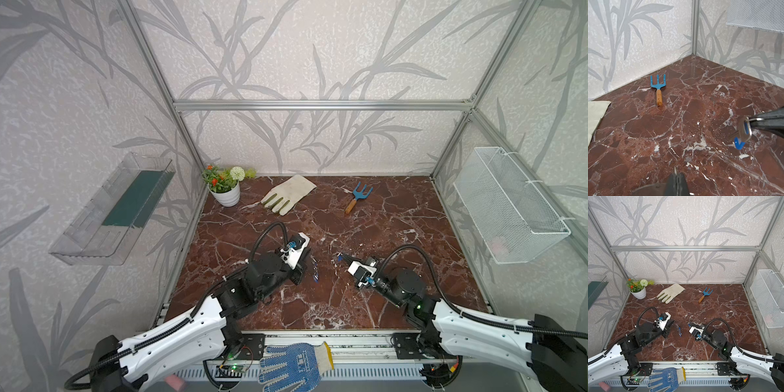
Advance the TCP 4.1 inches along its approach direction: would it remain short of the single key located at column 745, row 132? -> No
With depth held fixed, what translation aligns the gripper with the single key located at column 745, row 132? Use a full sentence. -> Move 2.9 inches right and 0.3 inches up to align with the single key located at column 745, row 132.
